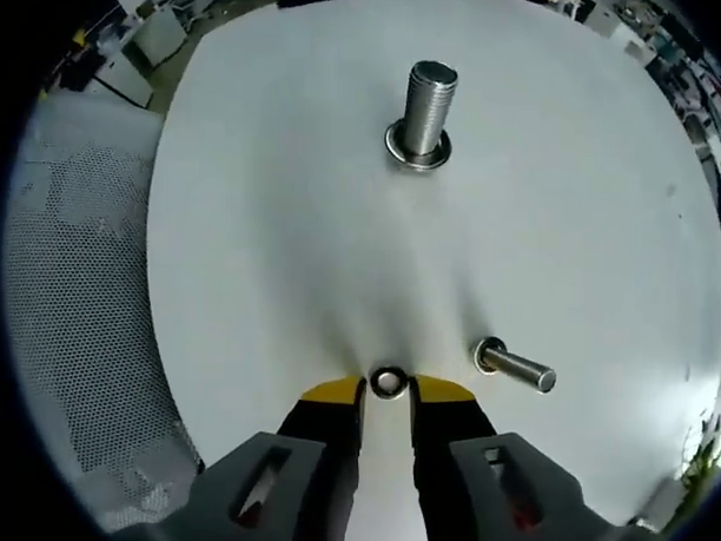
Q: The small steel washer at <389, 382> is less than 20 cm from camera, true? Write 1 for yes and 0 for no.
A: 1
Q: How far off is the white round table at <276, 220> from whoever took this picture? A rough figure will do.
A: 13 cm
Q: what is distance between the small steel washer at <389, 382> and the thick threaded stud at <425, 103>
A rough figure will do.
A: 13 cm
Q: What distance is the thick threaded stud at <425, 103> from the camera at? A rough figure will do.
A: 8 cm
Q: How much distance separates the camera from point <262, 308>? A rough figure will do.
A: 13 cm
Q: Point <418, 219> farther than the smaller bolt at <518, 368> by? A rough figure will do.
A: 6 cm
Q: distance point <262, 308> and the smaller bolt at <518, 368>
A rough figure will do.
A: 12 cm
